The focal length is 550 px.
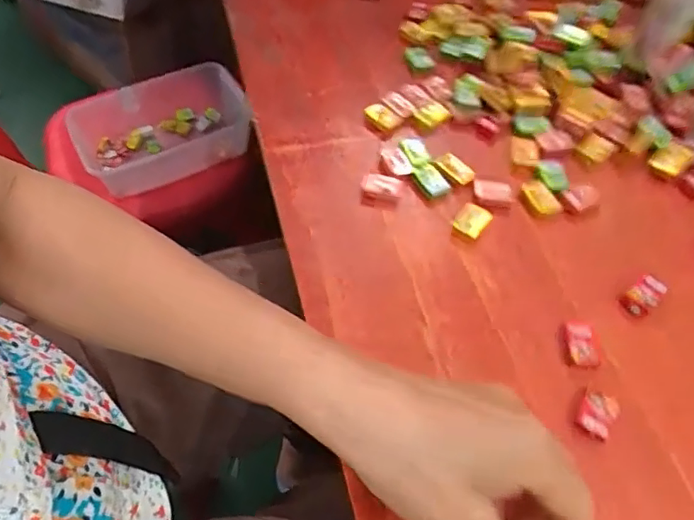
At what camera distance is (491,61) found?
0.462 meters

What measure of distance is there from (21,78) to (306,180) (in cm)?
157.6

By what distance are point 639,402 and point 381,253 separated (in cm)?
16.8

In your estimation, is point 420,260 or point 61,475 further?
point 420,260

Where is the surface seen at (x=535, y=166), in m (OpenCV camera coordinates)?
(0.133, -0.067, 0.410)

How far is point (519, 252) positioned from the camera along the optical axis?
364 mm

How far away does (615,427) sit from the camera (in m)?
0.310

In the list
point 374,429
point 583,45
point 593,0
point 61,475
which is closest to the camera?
point 374,429

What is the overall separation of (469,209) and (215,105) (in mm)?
542

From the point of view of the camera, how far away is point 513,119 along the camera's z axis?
431mm

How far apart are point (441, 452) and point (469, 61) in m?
0.351

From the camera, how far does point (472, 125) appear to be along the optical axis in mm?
427

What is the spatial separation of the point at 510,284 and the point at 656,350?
86 mm

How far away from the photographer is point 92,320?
243mm

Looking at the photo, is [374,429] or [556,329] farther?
[556,329]

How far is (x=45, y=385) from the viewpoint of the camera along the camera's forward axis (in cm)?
32.9

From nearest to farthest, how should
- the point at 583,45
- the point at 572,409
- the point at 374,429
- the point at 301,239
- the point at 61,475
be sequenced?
the point at 374,429
the point at 61,475
the point at 572,409
the point at 301,239
the point at 583,45

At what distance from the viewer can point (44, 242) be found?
24.3cm

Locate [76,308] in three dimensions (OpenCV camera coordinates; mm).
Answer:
(-123, 22, 240)

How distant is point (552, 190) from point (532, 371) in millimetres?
134

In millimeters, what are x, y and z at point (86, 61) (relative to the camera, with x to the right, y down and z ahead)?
(-592, -450, 1191)

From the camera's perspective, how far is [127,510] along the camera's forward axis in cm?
32.4
